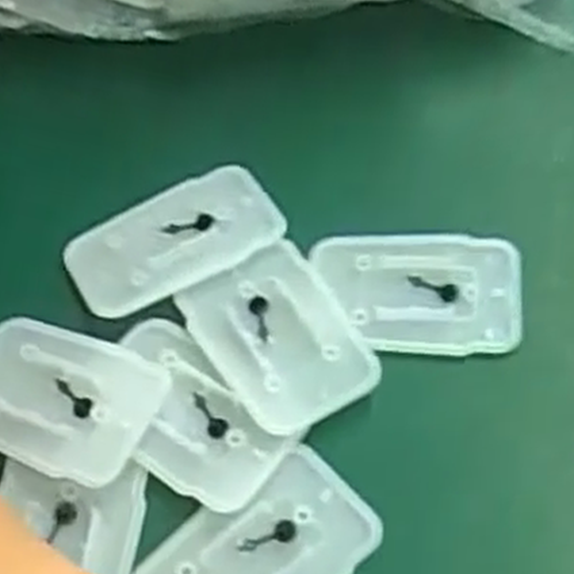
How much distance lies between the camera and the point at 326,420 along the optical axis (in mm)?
322

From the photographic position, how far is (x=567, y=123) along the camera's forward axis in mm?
390

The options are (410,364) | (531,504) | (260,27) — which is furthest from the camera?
(260,27)

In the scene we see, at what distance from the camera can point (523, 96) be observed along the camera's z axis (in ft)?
1.30

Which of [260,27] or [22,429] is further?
[260,27]

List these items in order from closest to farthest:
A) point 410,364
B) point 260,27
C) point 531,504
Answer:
point 531,504
point 410,364
point 260,27

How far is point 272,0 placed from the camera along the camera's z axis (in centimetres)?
38.4

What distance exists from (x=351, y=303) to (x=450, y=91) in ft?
0.35

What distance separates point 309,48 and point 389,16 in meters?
0.03

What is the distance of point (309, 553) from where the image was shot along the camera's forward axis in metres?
0.30

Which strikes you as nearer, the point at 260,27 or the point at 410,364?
the point at 410,364

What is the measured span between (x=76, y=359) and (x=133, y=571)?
0.07 meters

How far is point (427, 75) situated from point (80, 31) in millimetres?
126

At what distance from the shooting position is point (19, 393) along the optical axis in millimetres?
335

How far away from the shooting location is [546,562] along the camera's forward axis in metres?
0.29

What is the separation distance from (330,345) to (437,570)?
0.08 meters

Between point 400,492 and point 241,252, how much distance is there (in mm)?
95

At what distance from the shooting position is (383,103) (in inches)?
16.27

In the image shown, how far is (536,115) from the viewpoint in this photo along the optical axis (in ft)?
1.31

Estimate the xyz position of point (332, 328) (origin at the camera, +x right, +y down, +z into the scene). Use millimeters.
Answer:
(15, 13, 340)

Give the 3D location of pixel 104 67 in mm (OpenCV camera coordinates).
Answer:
(-66, -79, 404)

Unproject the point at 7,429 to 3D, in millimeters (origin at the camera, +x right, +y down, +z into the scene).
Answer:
(-85, 44, 330)

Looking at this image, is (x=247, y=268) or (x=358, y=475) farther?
(x=247, y=268)
